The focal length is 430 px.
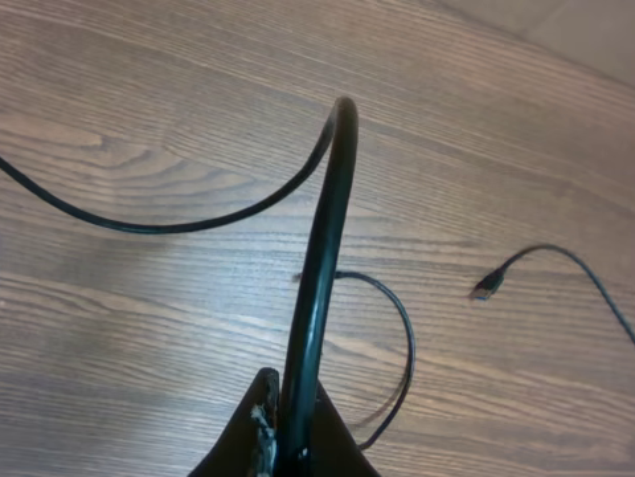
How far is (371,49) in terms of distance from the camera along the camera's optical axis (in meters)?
0.446

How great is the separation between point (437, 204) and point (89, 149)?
328 mm

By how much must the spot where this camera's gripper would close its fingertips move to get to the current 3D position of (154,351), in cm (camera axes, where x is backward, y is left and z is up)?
(-24.1, 12.4, -5.6)

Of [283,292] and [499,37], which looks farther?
[499,37]

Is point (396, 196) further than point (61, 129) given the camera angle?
Yes

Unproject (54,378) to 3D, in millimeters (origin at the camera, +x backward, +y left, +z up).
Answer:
(-309, 197, -105)

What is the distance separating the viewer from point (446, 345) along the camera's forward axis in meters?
0.426

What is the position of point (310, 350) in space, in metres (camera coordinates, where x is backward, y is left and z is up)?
(-0.073, 0.001, -0.019)

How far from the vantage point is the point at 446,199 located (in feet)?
1.477

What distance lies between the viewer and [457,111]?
0.472 meters

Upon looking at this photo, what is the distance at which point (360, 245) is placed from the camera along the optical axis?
1.345ft

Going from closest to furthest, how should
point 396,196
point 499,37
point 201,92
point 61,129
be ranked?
point 61,129 < point 201,92 < point 396,196 < point 499,37

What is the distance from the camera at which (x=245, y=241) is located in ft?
1.224

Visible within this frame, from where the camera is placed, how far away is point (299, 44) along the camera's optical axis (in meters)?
0.419

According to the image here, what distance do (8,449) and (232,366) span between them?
0.554 feet

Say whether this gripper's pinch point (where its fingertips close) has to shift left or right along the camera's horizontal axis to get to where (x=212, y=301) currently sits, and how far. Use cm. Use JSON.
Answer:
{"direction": "left", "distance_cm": 8.2}

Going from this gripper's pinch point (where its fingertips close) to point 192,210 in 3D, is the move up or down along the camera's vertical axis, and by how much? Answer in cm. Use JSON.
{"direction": "up", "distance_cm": 5.8}

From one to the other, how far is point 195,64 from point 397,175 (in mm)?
218

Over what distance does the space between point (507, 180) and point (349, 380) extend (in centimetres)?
27.7

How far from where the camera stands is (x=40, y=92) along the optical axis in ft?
1.094

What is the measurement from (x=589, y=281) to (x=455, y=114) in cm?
24.3

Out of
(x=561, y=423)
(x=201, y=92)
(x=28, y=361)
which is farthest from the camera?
(x=561, y=423)

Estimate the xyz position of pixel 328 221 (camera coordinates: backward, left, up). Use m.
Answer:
(-0.080, -0.002, 0.003)

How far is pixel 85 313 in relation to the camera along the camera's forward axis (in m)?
0.322

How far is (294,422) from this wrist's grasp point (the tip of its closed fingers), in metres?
0.027

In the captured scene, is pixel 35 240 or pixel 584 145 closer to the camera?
pixel 35 240

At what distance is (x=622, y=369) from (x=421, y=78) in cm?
39.3
